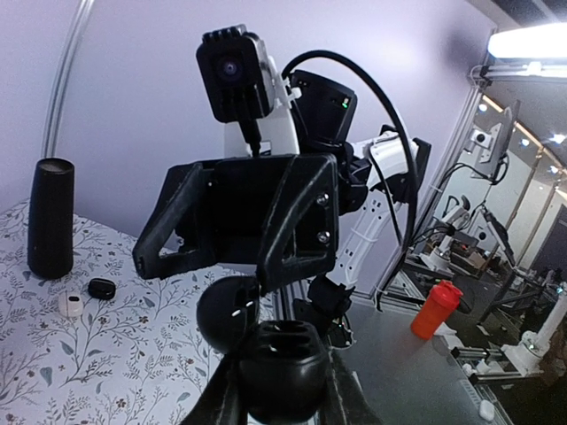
Prompt: the depth at pixel <210, 143>?
Response: In this image, the depth of pixel <210, 143> is roughly 68.6 centimetres.

Prompt: Compare the depth of pixel <473, 80> and pixel <75, 246>; which is closer to the camera?
Response: Looking at pixel <473, 80> and pixel <75, 246>, what sits nearer the lens is pixel <75, 246>.

Prompt: depth from camera for pixel <152, 162>
Response: By my estimate, pixel <152, 162> is 69.1 centimetres from the camera.

Prompt: From the camera, how far is pixel <149, 19>?
Response: Pixel <149, 19> has a depth from the camera of 57.3 centimetres.

Prompt: Measure the straight-line distance from pixel <418, 380> to pixel <210, 143>.
Response: The distance of pixel <418, 380> from pixel <210, 143> is about 73.8 centimetres.

